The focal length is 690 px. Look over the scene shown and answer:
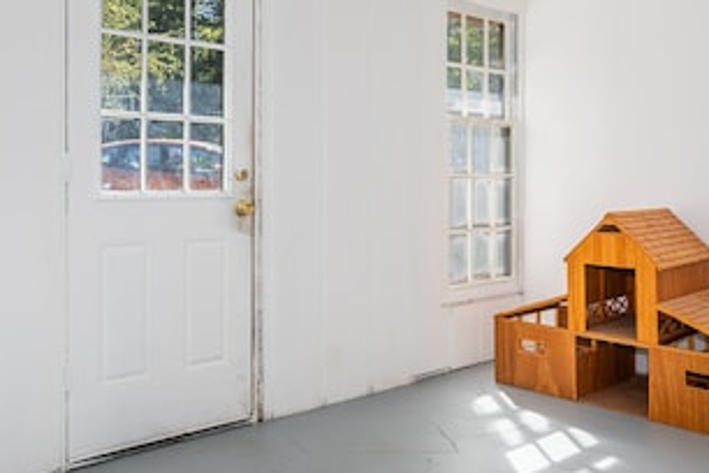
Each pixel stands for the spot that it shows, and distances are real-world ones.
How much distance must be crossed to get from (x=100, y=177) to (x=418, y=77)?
2107 mm

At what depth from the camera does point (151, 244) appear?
3054 millimetres

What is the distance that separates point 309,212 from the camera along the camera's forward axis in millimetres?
3659

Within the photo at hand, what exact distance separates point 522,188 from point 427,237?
41.3 inches

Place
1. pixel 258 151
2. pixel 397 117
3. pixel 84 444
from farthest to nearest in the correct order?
1. pixel 397 117
2. pixel 258 151
3. pixel 84 444

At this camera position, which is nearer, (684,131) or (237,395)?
(237,395)

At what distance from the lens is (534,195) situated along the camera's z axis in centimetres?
493

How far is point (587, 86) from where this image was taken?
4.63 meters

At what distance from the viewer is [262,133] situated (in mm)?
3427

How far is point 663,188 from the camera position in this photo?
171 inches

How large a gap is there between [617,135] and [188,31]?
2823mm

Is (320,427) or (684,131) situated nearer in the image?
(320,427)

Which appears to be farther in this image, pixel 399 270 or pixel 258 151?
pixel 399 270

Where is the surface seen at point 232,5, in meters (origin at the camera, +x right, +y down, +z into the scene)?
(-0.60, -1.13, 3.26)

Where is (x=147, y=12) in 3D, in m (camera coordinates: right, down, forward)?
(-0.94, -1.01, 2.96)

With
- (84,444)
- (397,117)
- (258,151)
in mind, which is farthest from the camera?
(397,117)

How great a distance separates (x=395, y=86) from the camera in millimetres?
4057

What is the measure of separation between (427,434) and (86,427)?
1.55 meters

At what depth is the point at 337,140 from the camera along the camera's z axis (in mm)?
3765

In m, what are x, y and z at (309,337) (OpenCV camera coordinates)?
(-0.26, 0.53, 3.70)

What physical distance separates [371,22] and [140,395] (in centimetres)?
236

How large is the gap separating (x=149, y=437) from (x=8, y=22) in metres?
1.88

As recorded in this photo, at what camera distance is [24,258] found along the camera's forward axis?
2.66 m
